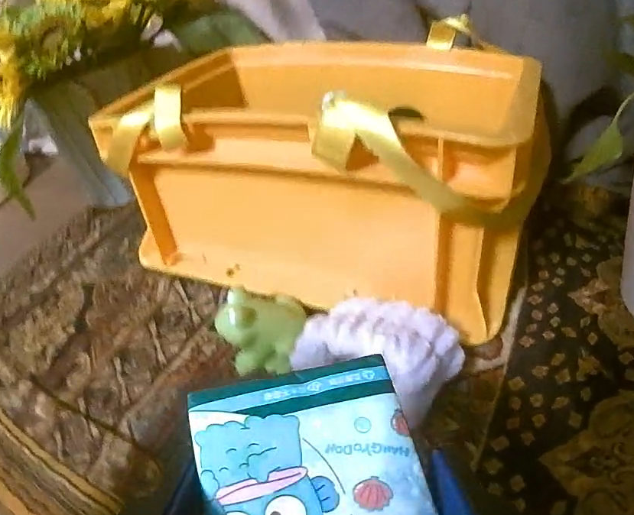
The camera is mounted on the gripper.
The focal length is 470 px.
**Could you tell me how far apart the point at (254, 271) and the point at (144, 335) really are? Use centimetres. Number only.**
9.4

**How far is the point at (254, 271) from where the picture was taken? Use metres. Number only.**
0.342

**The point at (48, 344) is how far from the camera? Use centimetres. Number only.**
33.2

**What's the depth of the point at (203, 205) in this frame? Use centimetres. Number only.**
32.5

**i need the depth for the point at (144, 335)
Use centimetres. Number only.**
32.7

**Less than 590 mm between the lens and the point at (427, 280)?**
yes

